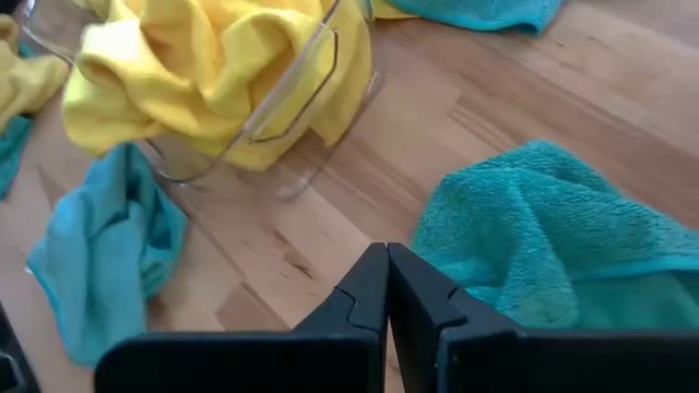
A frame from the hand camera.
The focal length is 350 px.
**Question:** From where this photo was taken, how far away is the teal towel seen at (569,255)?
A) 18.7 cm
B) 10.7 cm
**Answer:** A

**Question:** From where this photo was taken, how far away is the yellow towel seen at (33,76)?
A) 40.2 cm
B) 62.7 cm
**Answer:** A

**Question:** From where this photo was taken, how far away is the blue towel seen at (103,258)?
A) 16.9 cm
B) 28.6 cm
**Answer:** B

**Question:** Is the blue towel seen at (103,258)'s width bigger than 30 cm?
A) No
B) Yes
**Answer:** A

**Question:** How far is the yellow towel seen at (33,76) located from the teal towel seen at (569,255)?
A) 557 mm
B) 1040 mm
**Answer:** A

